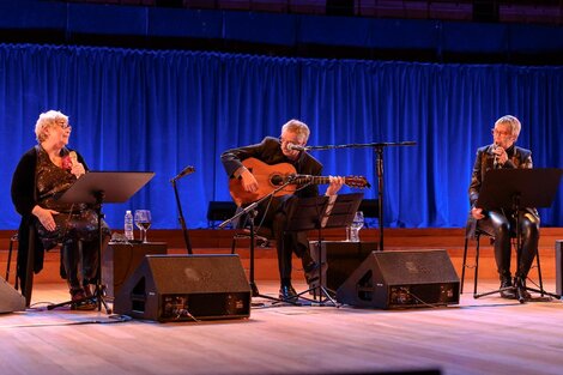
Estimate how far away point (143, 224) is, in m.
6.930
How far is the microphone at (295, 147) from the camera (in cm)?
639.5
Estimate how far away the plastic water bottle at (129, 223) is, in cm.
730.9
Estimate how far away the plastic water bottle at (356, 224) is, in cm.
718.8
